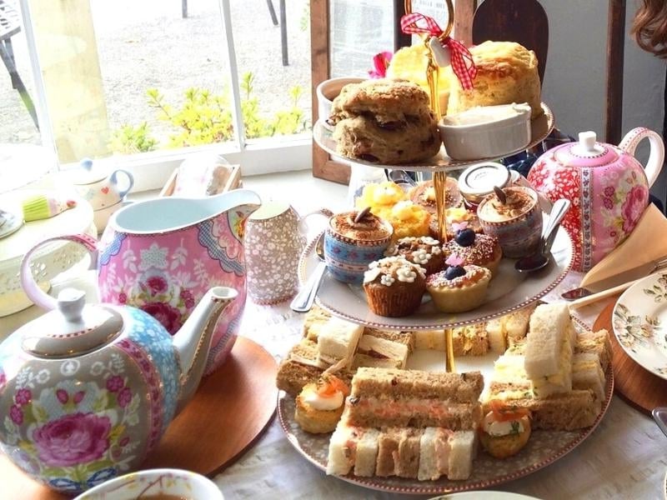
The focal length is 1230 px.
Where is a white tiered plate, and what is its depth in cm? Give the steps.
Location: (426, 315)
Edges: (318, 302), (559, 282)
Span in pixels = sqrt((559 - 318)**2 + (302 - 282)**2) = 242 px
Real span ~ 19.3 cm
Distance from the camera = focal length * real span / span in pixels = 1230 * 19.3 / 242 = 98.1 cm
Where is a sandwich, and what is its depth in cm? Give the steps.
Location: (413, 399)
Edges: (348, 397), (478, 402)
Span in pixels = sqrt((478 - 348)**2 + (402 - 397)**2) = 130 px
Real span ~ 10.3 cm
Distance from the camera = focal length * real span / span in pixels = 1230 * 10.3 / 130 = 97.5 cm
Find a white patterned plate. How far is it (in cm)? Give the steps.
Location: (483, 463)
Edges: (288, 438), (588, 436)
Span in pixels = sqrt((588 - 288)**2 + (438 - 436)**2) = 300 px
Real span ~ 23.9 cm
Distance from the camera = focal length * real span / span in pixels = 1230 * 23.9 / 300 = 98.0 cm
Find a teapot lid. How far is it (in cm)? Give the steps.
Location: (72, 327)
Edges: (22, 341), (120, 315)
Span in pixels = sqrt((120 - 22)**2 + (341 - 315)**2) = 101 px
Real span ~ 7.6 cm
Distance from the camera = focal length * real span / span in pixels = 1230 * 7.6 / 101 = 92.6 cm
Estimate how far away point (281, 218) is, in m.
1.193
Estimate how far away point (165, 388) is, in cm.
94.5
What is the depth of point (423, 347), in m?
1.110
